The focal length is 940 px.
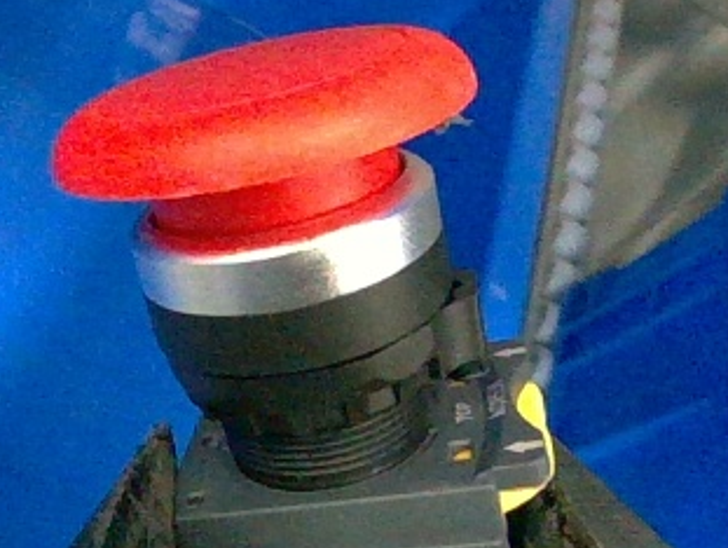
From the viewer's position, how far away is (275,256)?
7.5cm

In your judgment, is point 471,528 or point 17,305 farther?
point 17,305

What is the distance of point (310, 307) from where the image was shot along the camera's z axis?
0.077 m

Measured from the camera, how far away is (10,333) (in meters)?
0.395

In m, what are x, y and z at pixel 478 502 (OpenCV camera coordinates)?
(0.010, 0.019, 0.080)

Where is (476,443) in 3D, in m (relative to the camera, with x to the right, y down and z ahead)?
(0.010, 0.015, 0.084)

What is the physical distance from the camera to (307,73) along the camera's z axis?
77 mm

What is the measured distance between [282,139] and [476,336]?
31 millimetres

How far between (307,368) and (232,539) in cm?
1.8

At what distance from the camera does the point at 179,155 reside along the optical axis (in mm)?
71

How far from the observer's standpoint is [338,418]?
0.265ft

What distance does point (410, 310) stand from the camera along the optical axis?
80mm

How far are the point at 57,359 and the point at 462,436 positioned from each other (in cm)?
34.8

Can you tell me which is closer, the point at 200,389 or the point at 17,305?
the point at 200,389

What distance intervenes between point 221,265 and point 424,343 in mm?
19

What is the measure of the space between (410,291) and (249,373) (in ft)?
0.050

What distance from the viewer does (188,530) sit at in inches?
3.27

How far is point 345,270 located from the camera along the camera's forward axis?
7.6 centimetres

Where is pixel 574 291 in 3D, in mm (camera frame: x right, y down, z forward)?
(126, 10, 580)
